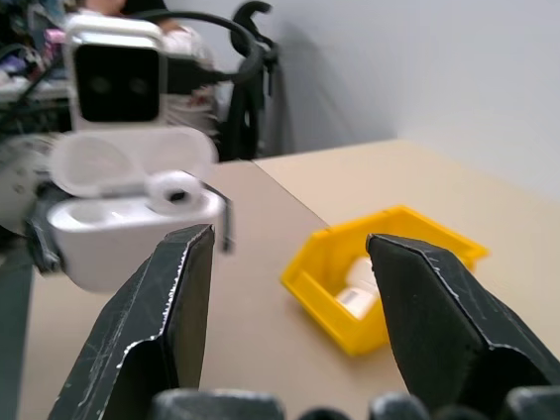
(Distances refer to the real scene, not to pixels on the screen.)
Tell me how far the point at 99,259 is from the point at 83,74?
0.325 ft

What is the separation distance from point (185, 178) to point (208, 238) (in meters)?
0.04

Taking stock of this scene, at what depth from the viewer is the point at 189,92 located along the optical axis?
215mm

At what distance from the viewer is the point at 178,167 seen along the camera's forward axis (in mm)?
147

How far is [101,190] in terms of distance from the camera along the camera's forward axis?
13.7 centimetres

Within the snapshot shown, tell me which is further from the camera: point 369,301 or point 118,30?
point 369,301

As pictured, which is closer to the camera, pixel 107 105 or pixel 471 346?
pixel 471 346

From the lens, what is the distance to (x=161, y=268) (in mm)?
70

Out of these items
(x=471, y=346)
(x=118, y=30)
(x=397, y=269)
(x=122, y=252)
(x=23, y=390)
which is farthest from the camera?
(x=23, y=390)

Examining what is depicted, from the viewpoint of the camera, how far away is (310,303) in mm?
374

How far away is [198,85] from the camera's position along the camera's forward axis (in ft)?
0.70

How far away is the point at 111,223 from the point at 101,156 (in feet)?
0.09

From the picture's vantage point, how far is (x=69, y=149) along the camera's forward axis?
0.439 feet

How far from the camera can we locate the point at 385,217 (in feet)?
1.38

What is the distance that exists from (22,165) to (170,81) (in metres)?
0.13

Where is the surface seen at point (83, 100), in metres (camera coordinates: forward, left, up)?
(0.188, 0.096, 0.054)

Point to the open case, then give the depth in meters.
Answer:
[127, 223], 0.129 meters

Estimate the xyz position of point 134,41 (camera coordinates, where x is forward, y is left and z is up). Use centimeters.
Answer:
(18.4, 6.9, 8.0)
